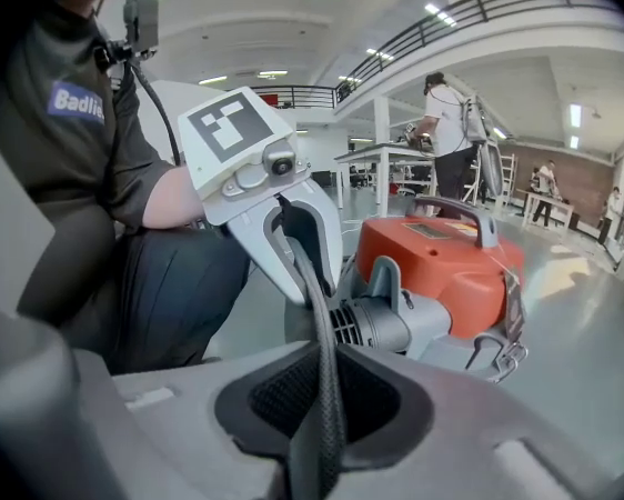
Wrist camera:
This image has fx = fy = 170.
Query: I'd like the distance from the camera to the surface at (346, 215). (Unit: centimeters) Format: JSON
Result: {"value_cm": 207.6}
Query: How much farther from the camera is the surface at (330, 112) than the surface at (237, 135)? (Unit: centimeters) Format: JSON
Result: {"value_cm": 462.0}
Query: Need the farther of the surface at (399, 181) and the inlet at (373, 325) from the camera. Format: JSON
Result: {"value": "surface at (399, 181)"}
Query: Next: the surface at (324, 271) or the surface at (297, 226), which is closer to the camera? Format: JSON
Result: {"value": "surface at (324, 271)"}
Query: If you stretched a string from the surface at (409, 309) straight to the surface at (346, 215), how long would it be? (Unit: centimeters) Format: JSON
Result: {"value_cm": 204.8}
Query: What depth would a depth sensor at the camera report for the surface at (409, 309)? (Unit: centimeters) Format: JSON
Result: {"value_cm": 12.2}
